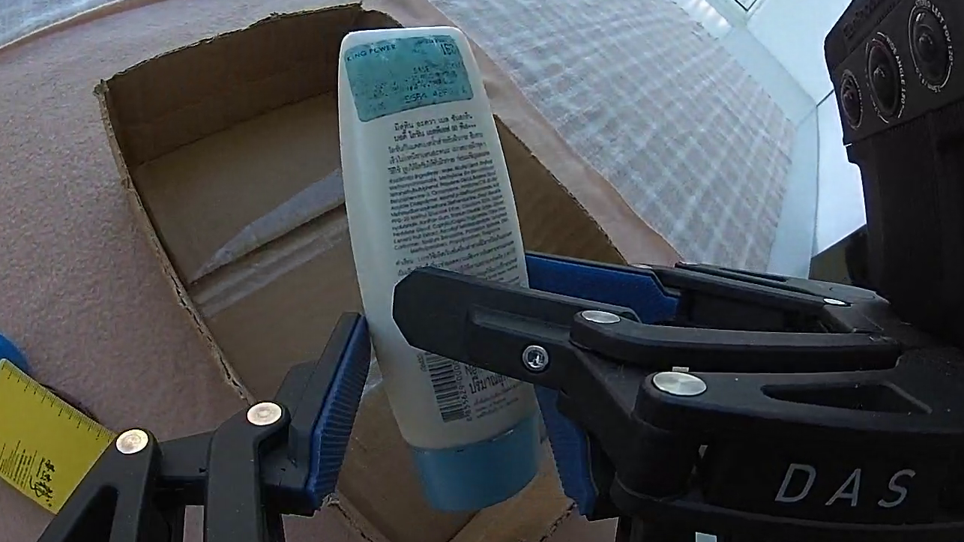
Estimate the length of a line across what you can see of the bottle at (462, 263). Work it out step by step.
True size ≈ 4.4 cm
Opposite edges: (358, 282), (524, 252)
Size in the image = √((524 − 358)² + (282 − 252)²) = 169 px
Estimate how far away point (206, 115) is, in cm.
22.6
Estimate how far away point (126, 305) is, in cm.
17.4
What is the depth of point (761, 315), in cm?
9.6
